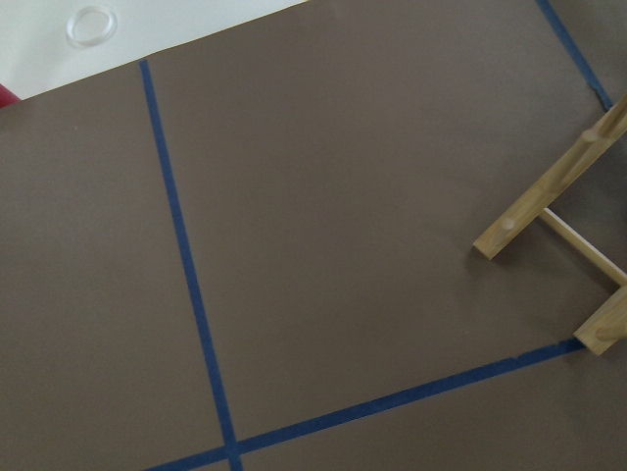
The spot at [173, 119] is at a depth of 463 mm.
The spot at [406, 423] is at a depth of 355 mm.
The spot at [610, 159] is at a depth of 391 mm.
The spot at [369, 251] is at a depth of 397 mm.
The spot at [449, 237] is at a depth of 391 mm.
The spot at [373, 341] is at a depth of 375 mm.
